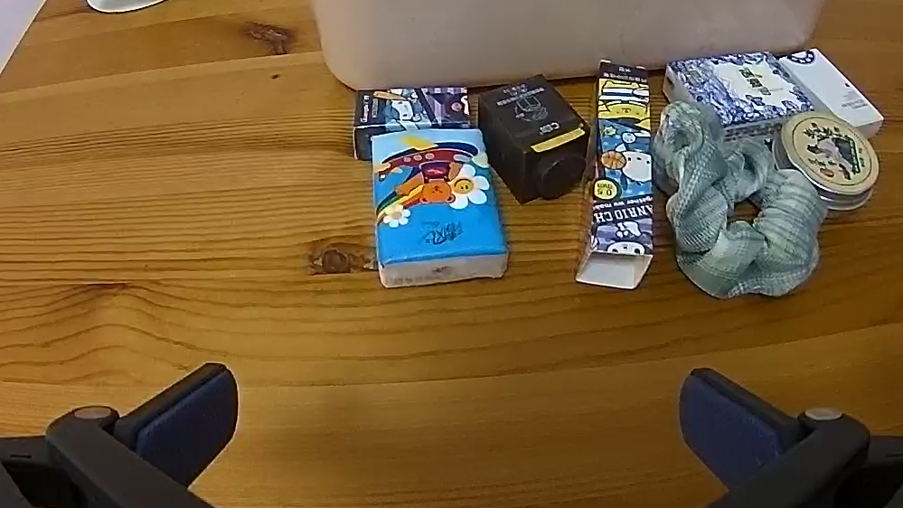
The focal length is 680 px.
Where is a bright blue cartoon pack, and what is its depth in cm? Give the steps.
Position in the image: (437, 218)
Edges: (375, 211), (496, 199)
Size in the image = √((496 - 375)² + (211 - 199)²) = 122 px
Actual size ≈ 4.6 cm
Depth = focal length × actual size / size in the image = 680 × 4.6 / 122 = 25.6 cm
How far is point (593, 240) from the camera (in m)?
0.244
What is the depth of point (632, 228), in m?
0.246
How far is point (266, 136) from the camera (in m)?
0.312
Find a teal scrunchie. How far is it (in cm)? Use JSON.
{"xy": [768, 254], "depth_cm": 24.2}
